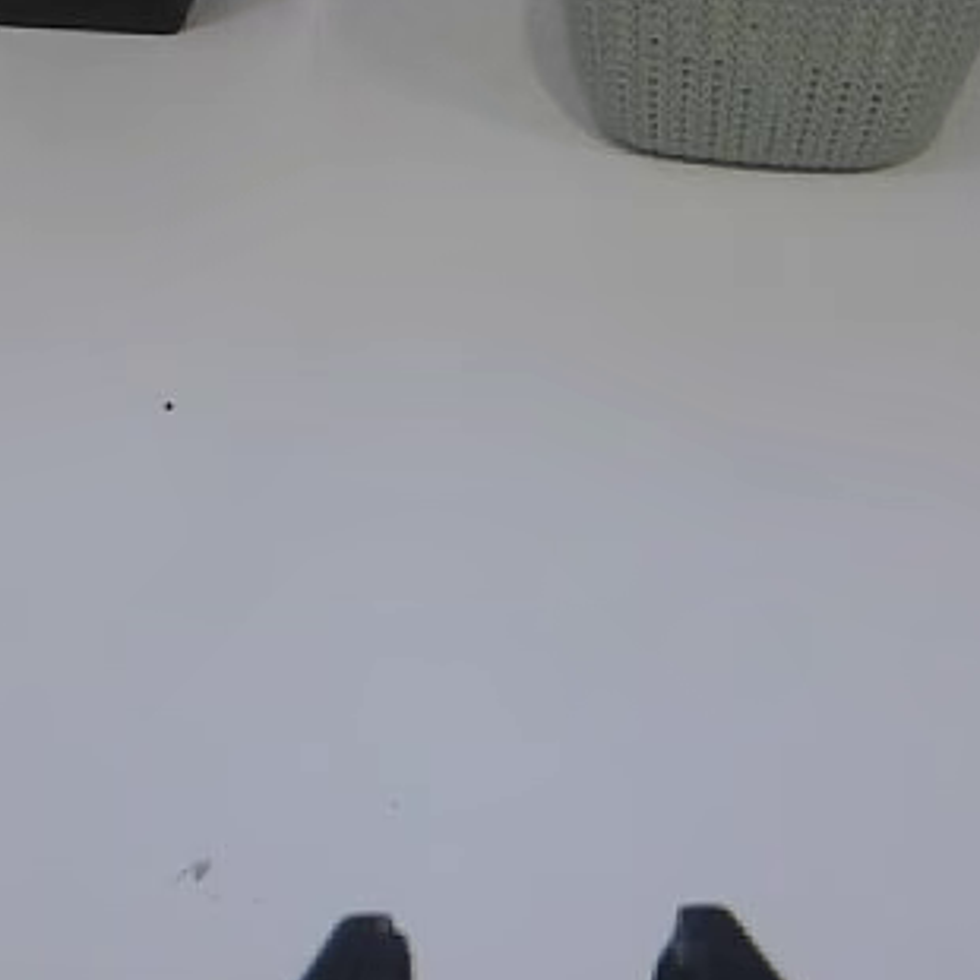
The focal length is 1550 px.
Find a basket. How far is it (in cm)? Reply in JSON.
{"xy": [788, 49], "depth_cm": 48.8}
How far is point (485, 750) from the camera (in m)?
0.389
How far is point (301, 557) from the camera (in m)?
0.428
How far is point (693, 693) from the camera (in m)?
0.400
